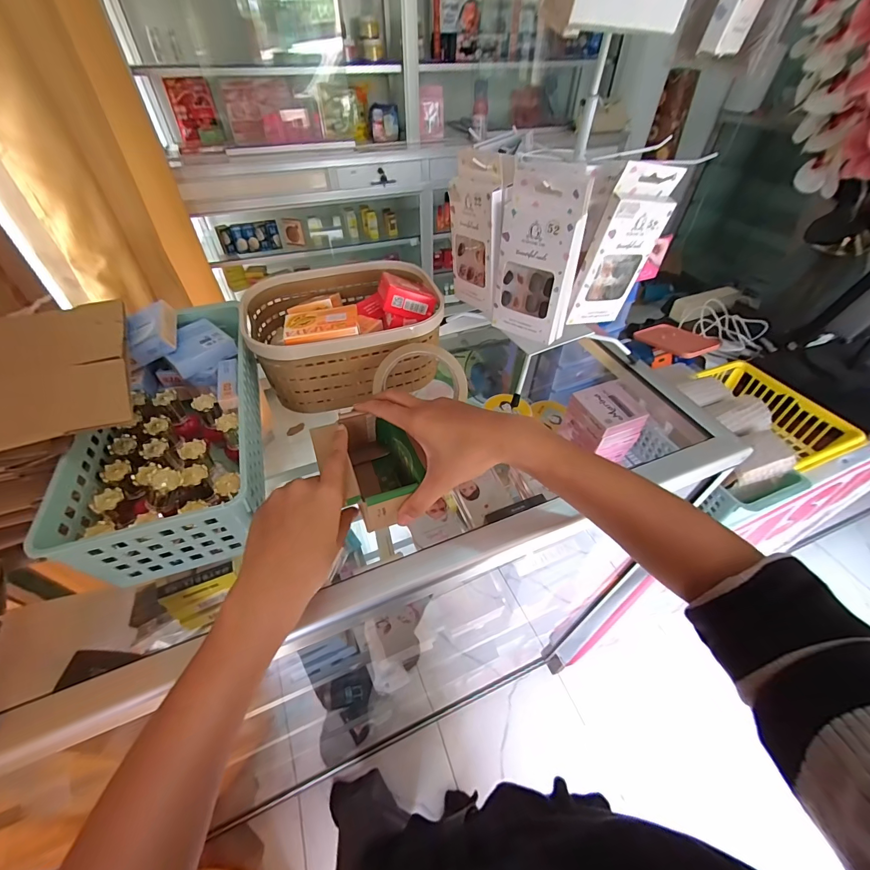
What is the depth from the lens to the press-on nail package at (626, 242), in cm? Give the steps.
Edge pixels: (658, 161), (591, 323)
True span across the view ~ 16.7 cm
Span in pixels = sqrt((658 - 591)**2 + (323 - 161)**2) = 175 px
Focal length ~ 390 px
Depth = focal length * true span / span in pixels = 390 * 16.7 / 175 = 37.2 cm
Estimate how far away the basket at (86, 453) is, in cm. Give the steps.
Edge pixels: (235, 304), (111, 584)
True span across the view ~ 29.5 cm
Span in pixels = sqrt((235 - 111)**2 + (584 - 304)**2) = 306 px
Depth = focal length * true span / span in pixels = 390 * 29.5 / 306 = 37.6 cm
